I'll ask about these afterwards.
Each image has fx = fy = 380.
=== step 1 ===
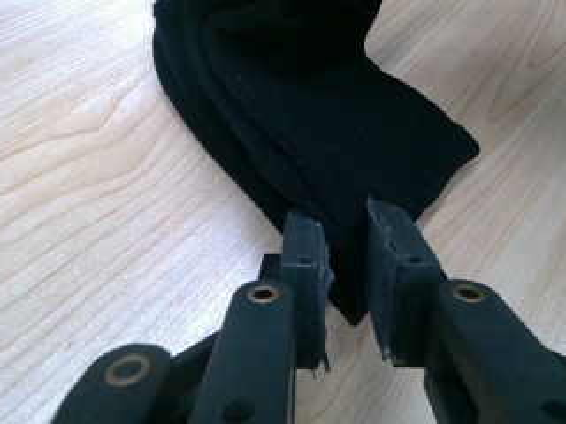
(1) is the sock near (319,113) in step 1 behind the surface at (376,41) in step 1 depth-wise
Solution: no
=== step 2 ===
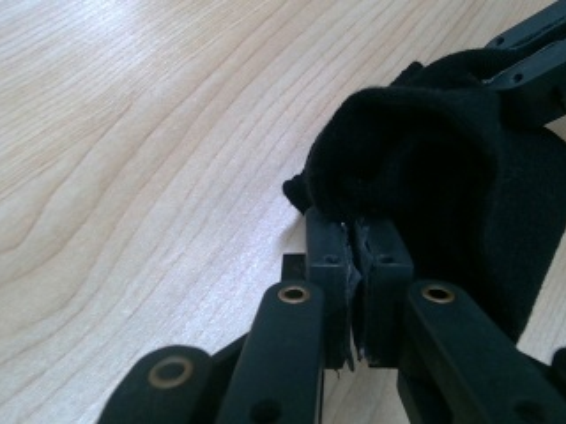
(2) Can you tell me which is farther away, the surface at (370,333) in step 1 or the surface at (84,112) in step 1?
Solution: the surface at (84,112) in step 1
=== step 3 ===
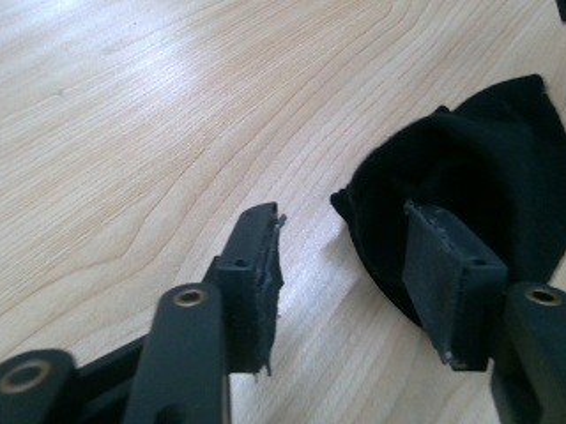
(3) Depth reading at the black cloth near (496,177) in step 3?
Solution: about 8.6 centimetres
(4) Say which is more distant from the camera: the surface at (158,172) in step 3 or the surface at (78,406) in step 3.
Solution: the surface at (158,172) in step 3
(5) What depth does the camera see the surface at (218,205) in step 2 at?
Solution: about 12.6 centimetres
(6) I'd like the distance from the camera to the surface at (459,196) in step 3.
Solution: about 9.3 centimetres
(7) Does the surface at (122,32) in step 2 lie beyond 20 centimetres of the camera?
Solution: no
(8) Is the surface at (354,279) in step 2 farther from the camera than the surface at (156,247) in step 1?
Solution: no
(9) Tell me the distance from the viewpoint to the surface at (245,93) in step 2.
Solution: about 14.8 centimetres
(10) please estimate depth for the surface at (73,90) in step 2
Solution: about 14.2 centimetres
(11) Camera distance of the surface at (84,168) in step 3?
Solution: about 17.2 centimetres
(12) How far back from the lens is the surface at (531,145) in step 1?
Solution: about 16.3 centimetres
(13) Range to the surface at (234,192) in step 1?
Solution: about 14.1 centimetres
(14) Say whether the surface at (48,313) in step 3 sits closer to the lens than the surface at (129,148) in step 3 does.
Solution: yes
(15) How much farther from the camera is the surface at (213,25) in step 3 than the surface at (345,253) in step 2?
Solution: 14.7 centimetres
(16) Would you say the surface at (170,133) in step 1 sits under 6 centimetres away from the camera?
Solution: no
